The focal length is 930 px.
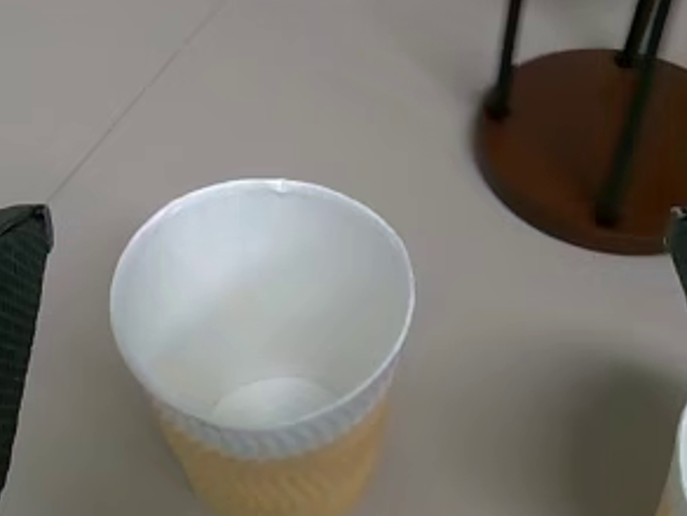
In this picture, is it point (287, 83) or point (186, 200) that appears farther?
point (287, 83)

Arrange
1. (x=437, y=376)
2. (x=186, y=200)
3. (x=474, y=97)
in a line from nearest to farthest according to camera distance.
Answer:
(x=186, y=200) → (x=437, y=376) → (x=474, y=97)

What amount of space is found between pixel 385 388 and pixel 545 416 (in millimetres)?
81

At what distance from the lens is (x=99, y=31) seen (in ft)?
1.335

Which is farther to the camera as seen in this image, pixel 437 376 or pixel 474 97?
pixel 474 97

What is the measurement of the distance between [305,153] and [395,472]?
0.133 meters

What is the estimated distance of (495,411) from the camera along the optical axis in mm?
288

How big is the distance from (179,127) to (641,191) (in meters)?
0.176

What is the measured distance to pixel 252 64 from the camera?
15.34 inches

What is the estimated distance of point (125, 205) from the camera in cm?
34.2

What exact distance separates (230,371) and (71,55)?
0.634 ft

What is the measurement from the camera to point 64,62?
39.5cm

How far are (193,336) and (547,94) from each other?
18.3 centimetres

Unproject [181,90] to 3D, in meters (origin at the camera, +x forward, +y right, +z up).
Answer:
(0.382, -0.068, 0.071)

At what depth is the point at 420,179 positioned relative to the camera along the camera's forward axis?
13.63 inches

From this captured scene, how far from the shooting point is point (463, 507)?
0.889 ft

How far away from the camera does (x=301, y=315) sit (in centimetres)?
26.2

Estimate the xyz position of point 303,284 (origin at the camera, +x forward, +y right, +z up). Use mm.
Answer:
(253, -11, -7)

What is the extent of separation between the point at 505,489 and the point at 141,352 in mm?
114

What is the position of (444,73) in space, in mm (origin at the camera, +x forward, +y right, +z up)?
(381, 41, 76)

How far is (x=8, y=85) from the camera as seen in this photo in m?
0.386

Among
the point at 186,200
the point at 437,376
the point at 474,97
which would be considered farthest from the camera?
the point at 474,97
